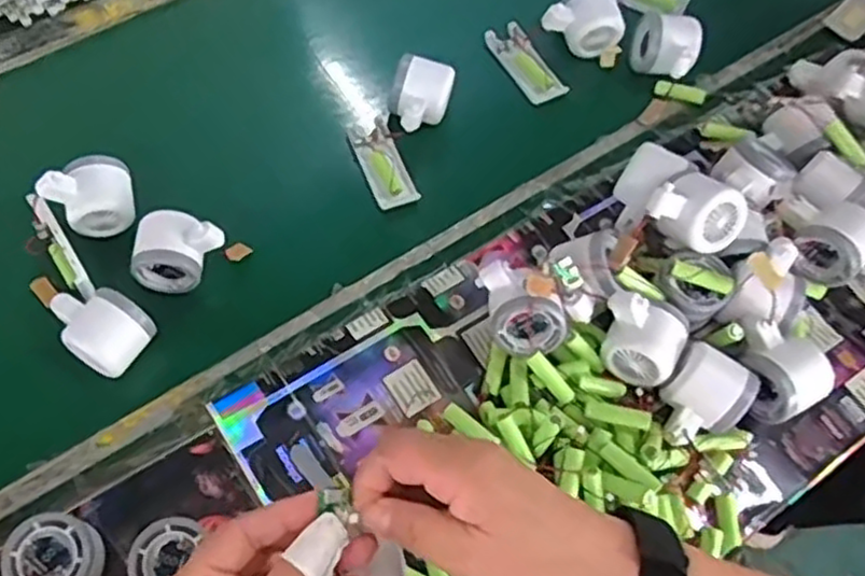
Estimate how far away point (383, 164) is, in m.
0.726
